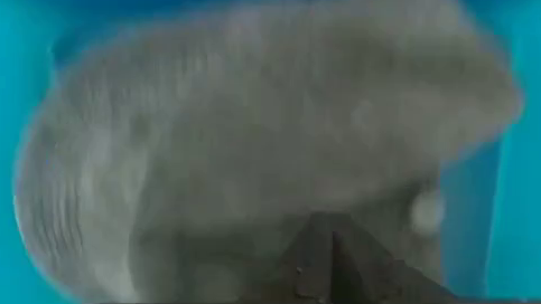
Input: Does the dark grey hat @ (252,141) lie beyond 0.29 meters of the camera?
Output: no
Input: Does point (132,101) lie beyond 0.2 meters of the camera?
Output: no
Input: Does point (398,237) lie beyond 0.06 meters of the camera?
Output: yes
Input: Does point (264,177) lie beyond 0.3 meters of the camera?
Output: no
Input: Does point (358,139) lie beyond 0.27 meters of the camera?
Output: no
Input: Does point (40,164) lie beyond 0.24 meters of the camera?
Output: no
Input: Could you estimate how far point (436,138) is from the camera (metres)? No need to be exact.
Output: 0.13 meters
